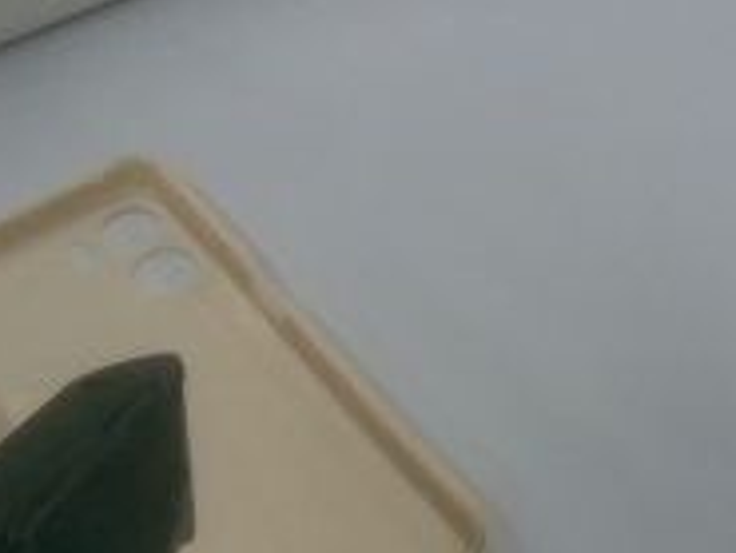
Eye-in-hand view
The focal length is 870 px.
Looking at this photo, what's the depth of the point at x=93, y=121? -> Seen from the camera, the point at x=93, y=121 lies at a depth of 29.8 cm.
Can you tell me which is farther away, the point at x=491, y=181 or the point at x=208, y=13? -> Out of the point at x=491, y=181 and the point at x=208, y=13, the one further from the camera is the point at x=208, y=13.
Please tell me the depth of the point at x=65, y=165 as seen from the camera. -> The image puts the point at x=65, y=165 at a depth of 28.4 cm.
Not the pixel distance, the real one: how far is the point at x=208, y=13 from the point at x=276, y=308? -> The distance separating the point at x=208, y=13 and the point at x=276, y=308 is roughly 14.6 cm.
